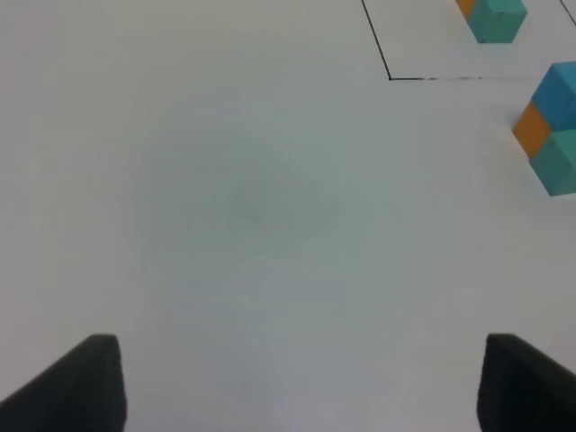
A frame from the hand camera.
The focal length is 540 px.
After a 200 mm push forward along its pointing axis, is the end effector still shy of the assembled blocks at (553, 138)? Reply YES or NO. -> YES
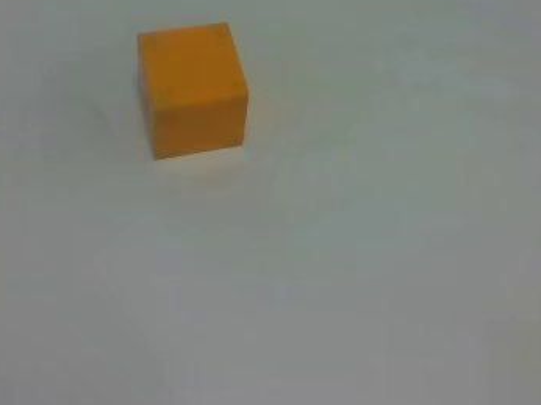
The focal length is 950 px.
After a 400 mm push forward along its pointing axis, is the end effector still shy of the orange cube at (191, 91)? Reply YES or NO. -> NO
